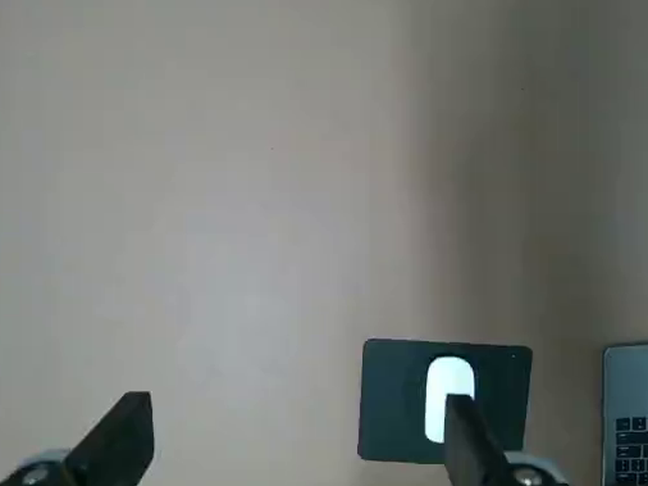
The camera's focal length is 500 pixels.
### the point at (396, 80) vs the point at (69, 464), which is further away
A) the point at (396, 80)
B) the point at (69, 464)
A

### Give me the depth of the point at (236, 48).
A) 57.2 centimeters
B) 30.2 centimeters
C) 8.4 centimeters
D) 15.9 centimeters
A

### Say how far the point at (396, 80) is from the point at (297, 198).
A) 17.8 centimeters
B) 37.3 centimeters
A

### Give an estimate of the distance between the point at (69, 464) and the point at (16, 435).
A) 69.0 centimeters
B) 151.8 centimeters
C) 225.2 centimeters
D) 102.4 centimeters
A

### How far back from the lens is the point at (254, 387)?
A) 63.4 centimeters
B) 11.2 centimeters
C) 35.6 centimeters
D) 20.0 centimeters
A

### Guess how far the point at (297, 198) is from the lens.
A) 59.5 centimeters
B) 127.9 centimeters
A

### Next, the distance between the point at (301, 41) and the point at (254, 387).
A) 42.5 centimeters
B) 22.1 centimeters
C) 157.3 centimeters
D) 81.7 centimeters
A

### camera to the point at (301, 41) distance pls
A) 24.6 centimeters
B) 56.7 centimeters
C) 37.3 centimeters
B

